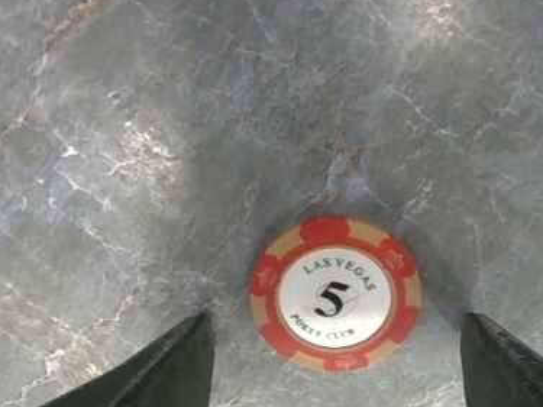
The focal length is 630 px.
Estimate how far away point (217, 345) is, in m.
0.154
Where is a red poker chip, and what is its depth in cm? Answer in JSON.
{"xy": [336, 275], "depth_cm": 14.5}
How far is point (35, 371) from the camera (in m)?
0.155
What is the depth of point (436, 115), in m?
0.132
